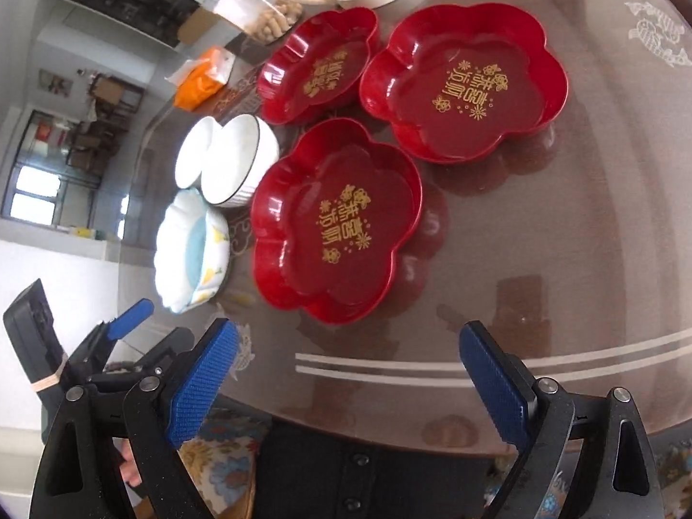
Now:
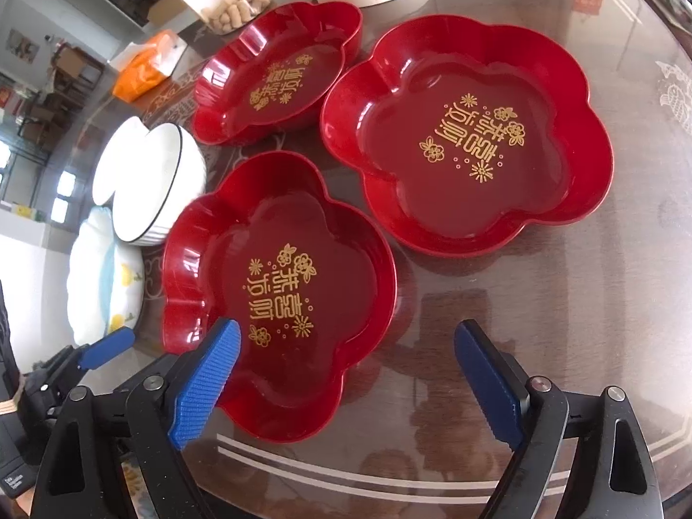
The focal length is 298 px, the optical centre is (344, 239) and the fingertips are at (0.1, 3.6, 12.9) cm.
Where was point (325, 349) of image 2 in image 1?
[380, 253]
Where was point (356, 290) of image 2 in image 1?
[400, 205]
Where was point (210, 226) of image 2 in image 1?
[289, 180]
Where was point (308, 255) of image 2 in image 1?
[363, 189]
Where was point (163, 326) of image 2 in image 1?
[253, 264]
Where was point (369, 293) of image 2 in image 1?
[409, 206]
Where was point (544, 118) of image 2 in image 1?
[522, 67]
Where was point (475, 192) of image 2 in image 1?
[475, 127]
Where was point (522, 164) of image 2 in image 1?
[508, 102]
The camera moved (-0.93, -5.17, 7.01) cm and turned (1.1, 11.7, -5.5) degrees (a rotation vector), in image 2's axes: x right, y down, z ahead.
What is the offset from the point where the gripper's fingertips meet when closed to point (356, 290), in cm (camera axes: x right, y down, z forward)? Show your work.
Same point in image 1: (400, 205)
Lens distortion: small
Corrected for the turn = (400, 205) rotated by (-1.1, -11.7, 5.5) degrees = (341, 214)
Parallax in y = 214 - 290 = -76 px
Pixels from centre = 214 - 239 = -25 px
Depth = (focal length · move down - pixels from centre · move ahead) / parallax = (298 · (-5.17) - (-25) · 7.01) / (-76) = (-1540.66 - (-175.25)) / (-76) = -1365.41 / (-76) = 18.0 cm
Right of the camera = (x - centre x) · depth / focal length = (356 - 344) · 18.0 / 298 = 0.7 cm
Down from the camera = (y - centre y) · depth / focal length = (290 - 239) · 18.0 / 298 = 3.1 cm
Offset = (right, down, depth) - fingertips = (0.7, 3.1, 18.0) - (0.1, 3.6, 12.9) = (0.6, -0.5, 5.1) cm
Is that point where the fingertips would close? no
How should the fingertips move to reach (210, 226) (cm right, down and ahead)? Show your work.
Same point in image 1: (289, 180)
Lens distortion: small
Corrected for the turn = (289, 180) rotated by (-1.1, -11.7, 5.5) degrees = (229, 174)
Parallax in y = 174 - 226 = -52 px
Pixels from centre = 174 - 239 = -65 px
Depth = (focal length · move down - pixels from centre · move ahead) / parallax = (298 · (-5.17) - (-65) · 7.01) / (-52) = (-1540.66 - (-455.65)) / (-52) = -1085.01 / (-52) = 20.9 cm
Right of the camera ≈ -10.1 cm
Down from the camera ≈ -1.0 cm
Offset = (right, down, depth) - fingertips = (-10.1, -1.0, 20.9) - (0.1, 3.6, 12.9) = (-10.2, -4.6, 8.0) cm
Is that point where the fingertips would close? no
